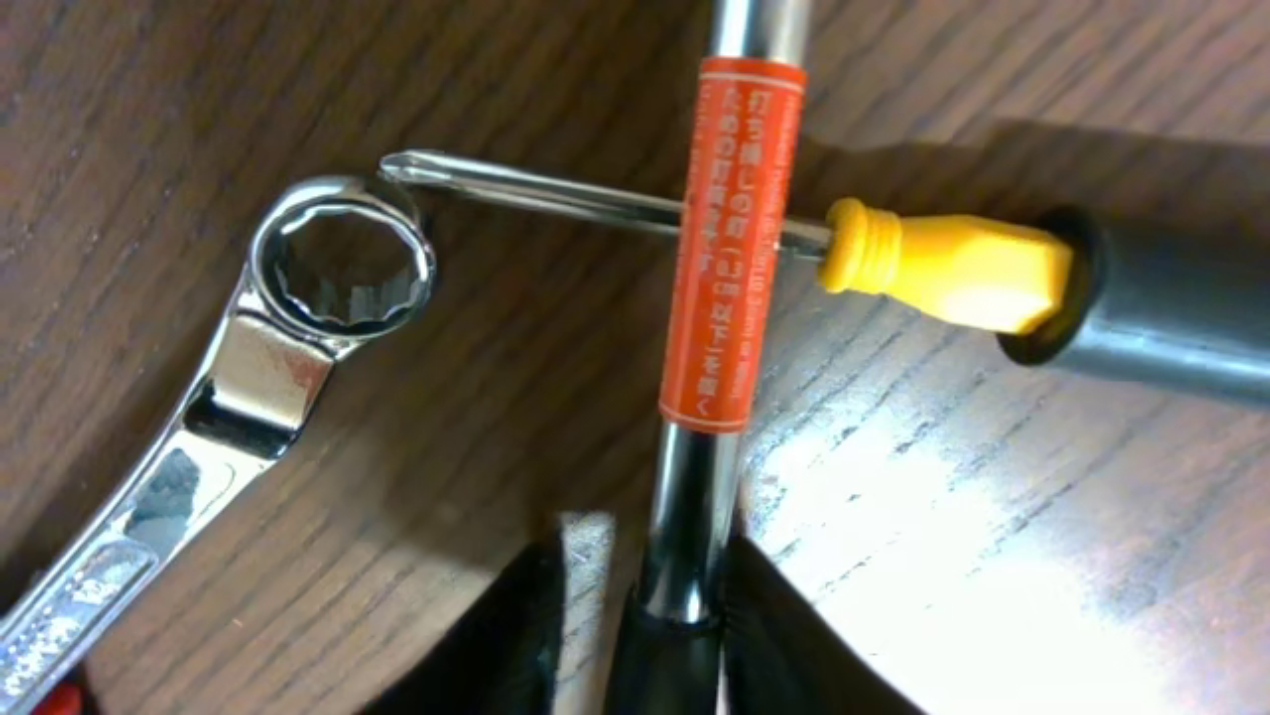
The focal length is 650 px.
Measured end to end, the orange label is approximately 4 centimetres.
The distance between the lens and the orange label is 6 centimetres.
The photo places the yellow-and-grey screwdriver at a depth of 7 centimetres.
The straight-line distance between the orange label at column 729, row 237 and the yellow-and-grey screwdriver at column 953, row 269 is 2 centimetres.
